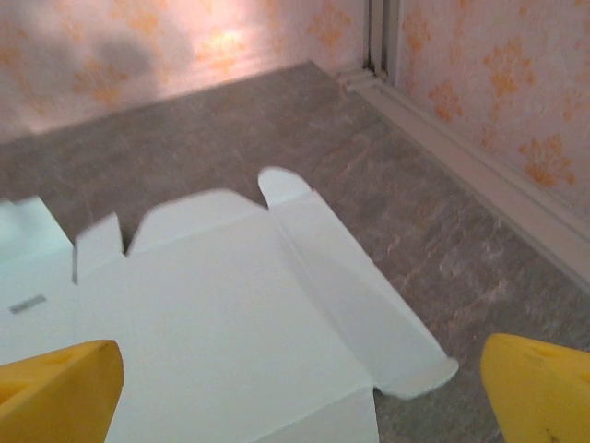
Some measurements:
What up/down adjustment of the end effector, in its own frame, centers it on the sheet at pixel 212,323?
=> down by 7.1 cm
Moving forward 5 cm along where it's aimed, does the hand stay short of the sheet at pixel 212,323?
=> yes
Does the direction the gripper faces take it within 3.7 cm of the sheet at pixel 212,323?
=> no
